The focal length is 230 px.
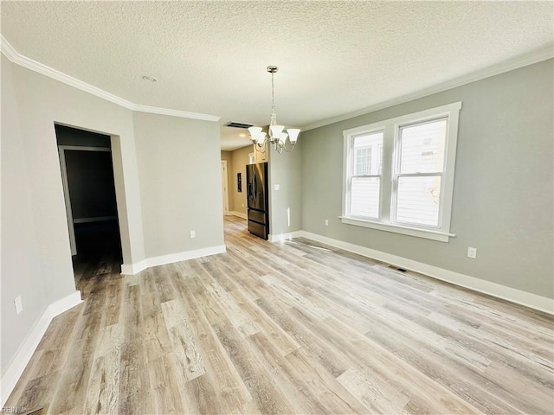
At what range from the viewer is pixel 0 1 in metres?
1.42

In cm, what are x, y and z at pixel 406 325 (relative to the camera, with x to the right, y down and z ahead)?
(120, 109, 215)

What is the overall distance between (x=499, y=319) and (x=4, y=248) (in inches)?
163

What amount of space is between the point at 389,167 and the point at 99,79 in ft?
12.8

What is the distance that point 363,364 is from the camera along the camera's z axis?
1.71 metres

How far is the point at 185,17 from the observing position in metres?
1.62

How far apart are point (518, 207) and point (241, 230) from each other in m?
5.30

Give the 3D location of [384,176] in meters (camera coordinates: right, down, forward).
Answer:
(1.71, -0.49, 3.69)

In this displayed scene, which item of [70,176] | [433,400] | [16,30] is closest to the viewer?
[433,400]

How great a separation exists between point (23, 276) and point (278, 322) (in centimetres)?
216

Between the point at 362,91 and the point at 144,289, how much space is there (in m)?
3.79

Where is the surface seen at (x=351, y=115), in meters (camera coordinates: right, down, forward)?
(1.30, -1.60, 4.04)

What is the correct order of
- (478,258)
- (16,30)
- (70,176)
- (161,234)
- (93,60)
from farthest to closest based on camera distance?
(70,176) > (161,234) > (478,258) > (93,60) > (16,30)

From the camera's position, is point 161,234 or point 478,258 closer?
point 478,258

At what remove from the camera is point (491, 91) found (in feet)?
8.31

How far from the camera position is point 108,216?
5527mm

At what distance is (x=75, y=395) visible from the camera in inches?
58.1

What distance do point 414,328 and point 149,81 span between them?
3.70 metres

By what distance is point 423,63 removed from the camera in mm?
2320

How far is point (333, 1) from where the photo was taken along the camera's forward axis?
1.50m

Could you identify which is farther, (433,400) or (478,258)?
(478,258)

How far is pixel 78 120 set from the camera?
2.60 m

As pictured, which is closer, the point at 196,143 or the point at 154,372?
the point at 154,372
